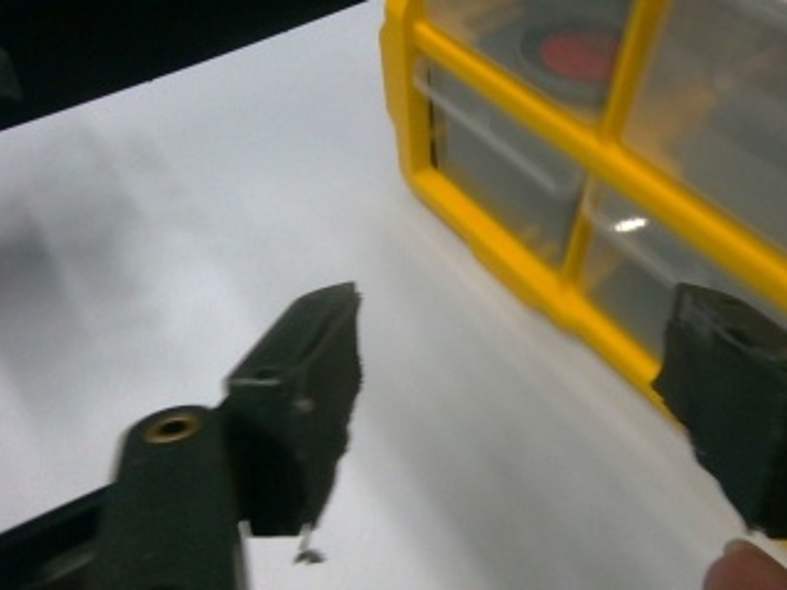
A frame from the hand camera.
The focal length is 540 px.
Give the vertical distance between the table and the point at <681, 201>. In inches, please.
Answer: 4.7
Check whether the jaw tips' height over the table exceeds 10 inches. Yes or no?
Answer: No.
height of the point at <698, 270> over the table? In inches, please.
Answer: 4.0
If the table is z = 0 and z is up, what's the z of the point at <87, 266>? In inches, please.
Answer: 0.0
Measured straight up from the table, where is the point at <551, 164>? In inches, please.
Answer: 3.9
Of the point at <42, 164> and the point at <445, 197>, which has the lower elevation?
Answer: point at <42, 164>
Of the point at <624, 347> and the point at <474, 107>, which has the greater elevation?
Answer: point at <474, 107>
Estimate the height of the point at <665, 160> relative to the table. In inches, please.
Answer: 5.0
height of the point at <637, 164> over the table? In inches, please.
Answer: 4.7
